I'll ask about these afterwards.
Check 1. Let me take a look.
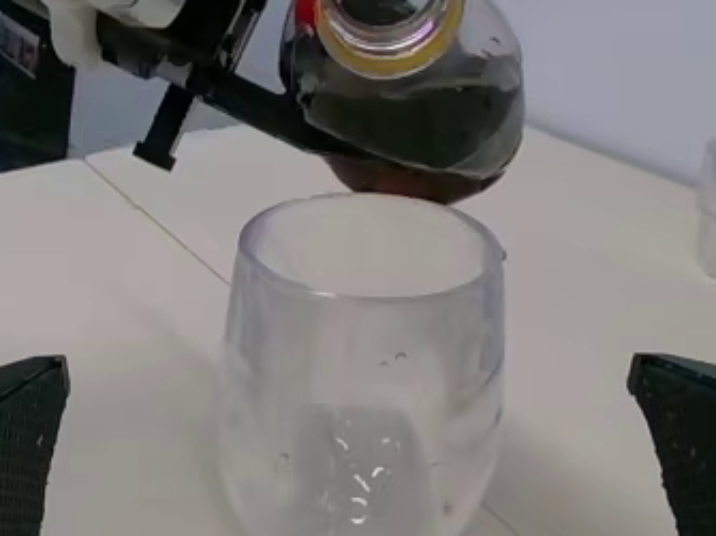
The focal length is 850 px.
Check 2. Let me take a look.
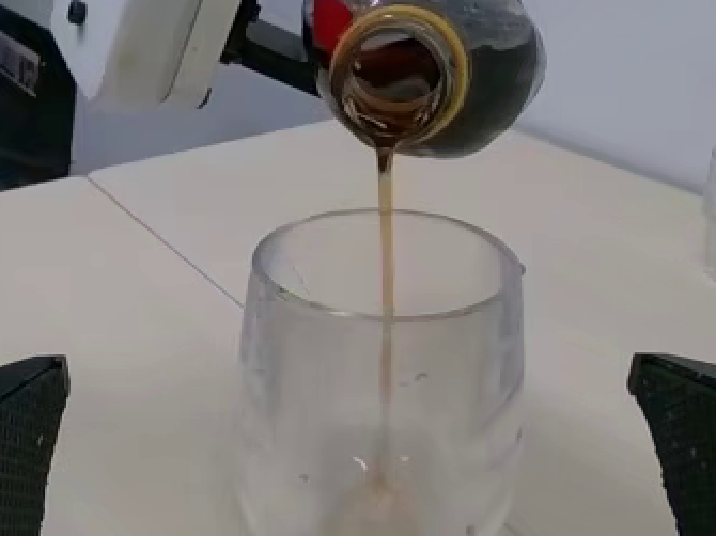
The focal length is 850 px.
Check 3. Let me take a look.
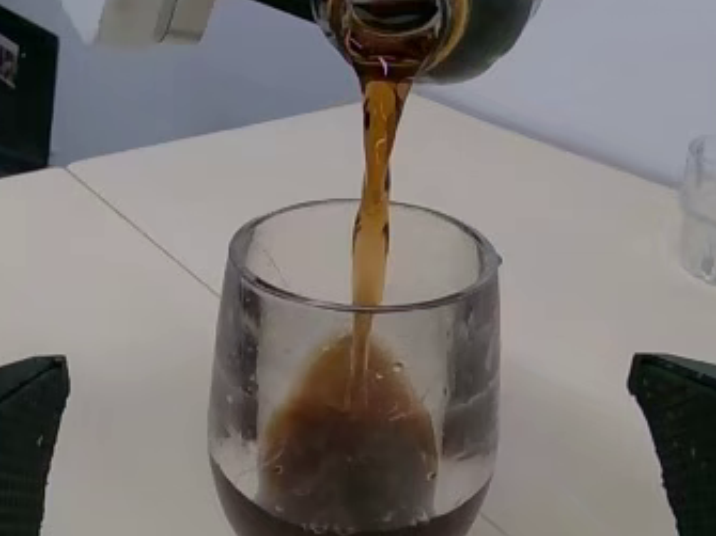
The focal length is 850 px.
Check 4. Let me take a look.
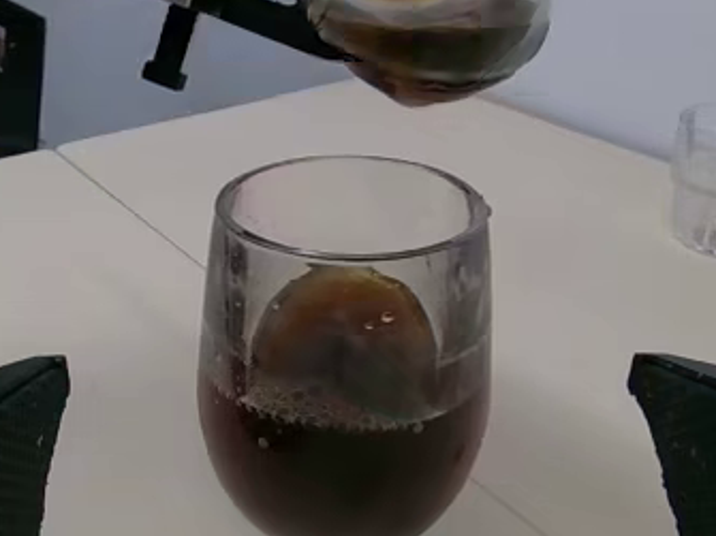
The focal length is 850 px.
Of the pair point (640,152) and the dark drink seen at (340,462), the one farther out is point (640,152).
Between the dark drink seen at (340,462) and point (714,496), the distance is 106 mm.
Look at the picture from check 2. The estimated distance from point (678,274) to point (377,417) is 454 mm.
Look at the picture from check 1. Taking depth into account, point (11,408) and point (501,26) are 162 mm apart.
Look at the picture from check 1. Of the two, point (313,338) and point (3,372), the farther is point (313,338).
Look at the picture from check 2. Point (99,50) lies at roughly 181 mm from the camera.
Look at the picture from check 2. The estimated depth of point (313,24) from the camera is 185 mm.
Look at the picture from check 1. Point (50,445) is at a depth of 94 mm.
